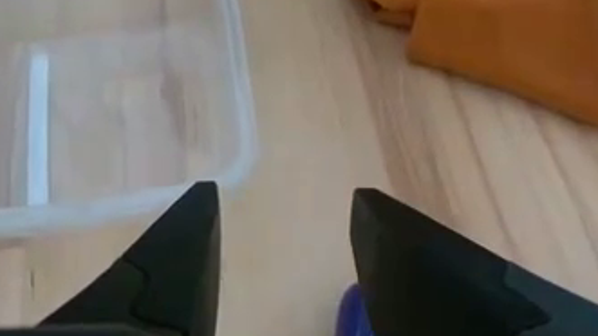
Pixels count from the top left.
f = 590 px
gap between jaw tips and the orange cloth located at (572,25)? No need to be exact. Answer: approx. 28 cm
